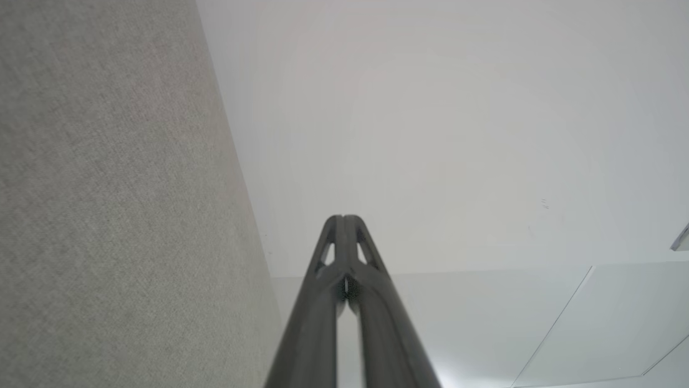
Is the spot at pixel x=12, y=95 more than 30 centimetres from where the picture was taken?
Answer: no
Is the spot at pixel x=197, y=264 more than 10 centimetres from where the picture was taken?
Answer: yes
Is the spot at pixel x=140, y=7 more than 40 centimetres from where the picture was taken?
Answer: no
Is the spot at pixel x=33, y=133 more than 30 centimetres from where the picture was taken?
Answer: no
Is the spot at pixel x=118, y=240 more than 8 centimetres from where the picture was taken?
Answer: yes
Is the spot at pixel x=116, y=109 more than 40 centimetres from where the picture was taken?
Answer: no
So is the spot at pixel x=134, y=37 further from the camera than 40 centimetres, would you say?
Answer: no
